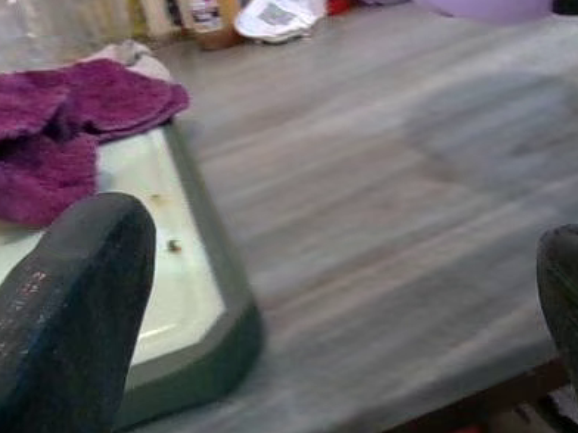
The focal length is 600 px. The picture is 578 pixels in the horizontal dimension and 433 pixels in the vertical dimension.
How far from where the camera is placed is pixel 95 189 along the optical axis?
0.322 metres

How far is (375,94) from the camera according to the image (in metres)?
0.446

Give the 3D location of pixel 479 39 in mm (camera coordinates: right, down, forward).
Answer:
(169, -157, 519)

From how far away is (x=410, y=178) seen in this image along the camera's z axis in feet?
1.084

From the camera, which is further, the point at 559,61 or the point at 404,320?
the point at 559,61

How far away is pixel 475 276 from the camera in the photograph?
25.2cm

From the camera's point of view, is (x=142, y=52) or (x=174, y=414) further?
(x=142, y=52)

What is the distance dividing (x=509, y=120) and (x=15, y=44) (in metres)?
0.527

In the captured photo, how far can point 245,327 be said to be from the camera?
0.231 meters

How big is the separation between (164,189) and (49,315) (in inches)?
10.42

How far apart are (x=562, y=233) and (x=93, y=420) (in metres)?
0.075

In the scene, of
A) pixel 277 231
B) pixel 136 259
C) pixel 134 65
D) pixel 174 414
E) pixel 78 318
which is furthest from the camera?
pixel 134 65

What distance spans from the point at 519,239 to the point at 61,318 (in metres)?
0.238

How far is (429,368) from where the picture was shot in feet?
0.716

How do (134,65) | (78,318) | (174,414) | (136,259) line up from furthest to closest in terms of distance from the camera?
(134,65), (174,414), (136,259), (78,318)

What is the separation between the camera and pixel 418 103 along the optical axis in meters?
0.417

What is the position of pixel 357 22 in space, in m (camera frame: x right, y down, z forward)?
(0.075, -0.211, 0.642)

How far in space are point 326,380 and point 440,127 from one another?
0.213 meters

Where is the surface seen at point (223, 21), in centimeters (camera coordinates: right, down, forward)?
(-6.9, -20.7, 62.9)

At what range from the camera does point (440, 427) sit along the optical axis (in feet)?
0.721

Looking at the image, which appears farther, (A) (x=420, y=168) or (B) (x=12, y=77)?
(B) (x=12, y=77)

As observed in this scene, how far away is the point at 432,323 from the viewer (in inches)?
9.21

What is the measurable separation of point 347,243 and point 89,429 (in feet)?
0.720
